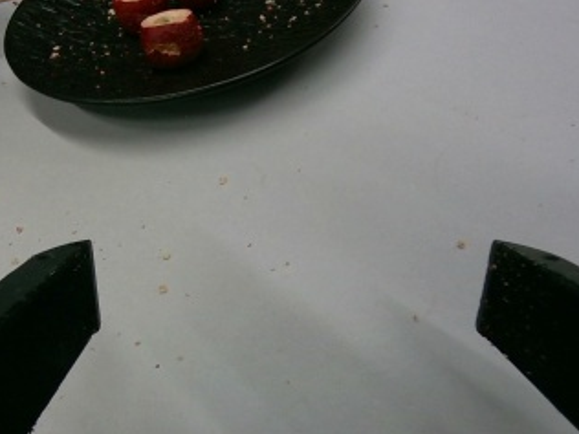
Q: How far off is the point at 451,54 from whoever took this picture?
A) 8 inches B) 4 inches C) 14 inches
A: A) 8 inches
Q: How far off is the point at 288,207 from whoever took this picture?
A) 11 inches B) 6 inches
A: B) 6 inches
Q: How far off is the point at 360,119 from whoever took this picture?
A) 2 inches B) 1 inch C) 4 inches D) 7 inches
A: D) 7 inches
Q: How far off is the point at 458,356 from whoever took this picture?
A) 5 inches B) 3 inches
A: A) 5 inches
Q: How far off is the point at 235,101 from whoever took this picture?
A) 8 inches B) 12 inches
A: A) 8 inches
Q: How far off is the point at 449,244 from whoever took this picture?
A) 5 inches B) 11 inches C) 23 inches
A: A) 5 inches
Q: What's the depth to the point at 295,129?
A) 15 inches B) 31 inches C) 7 inches D) 66 inches
A: C) 7 inches
